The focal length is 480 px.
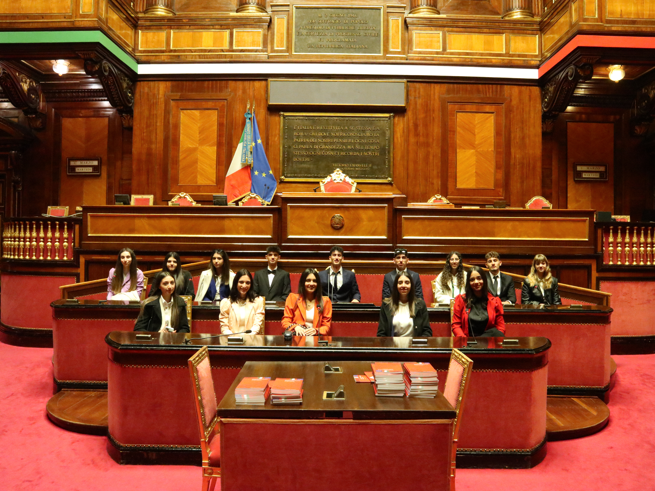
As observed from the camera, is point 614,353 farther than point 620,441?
Yes

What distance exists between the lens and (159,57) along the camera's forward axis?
323 inches

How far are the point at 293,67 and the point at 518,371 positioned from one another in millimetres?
6674

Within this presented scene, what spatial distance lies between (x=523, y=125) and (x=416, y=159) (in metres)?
1.93

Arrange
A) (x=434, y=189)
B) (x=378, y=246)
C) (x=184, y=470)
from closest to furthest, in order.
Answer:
(x=184, y=470)
(x=378, y=246)
(x=434, y=189)

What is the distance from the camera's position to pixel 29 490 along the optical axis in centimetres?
270

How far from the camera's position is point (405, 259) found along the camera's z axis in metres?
5.03

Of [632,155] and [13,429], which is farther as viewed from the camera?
[632,155]

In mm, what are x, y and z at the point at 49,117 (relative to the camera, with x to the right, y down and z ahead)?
(-4912, -2260, 8455)

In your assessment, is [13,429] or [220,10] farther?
[220,10]

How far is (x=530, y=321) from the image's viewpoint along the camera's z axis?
4.19 m

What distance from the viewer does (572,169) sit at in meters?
8.41

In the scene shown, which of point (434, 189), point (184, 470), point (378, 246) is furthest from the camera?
point (434, 189)

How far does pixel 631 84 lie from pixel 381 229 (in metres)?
5.55

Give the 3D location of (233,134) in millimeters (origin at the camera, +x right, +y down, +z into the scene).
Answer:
(-1608, -1896, 8191)

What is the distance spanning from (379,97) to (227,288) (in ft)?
15.8

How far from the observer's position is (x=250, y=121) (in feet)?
26.3

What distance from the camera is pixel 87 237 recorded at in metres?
6.29

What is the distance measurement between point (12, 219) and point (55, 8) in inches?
118

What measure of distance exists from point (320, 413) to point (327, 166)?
6.66m

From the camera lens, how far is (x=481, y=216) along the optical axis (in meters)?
6.16

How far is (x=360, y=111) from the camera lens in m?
8.26

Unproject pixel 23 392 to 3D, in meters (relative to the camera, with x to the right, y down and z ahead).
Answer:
(-2.79, 1.35, 4.39)
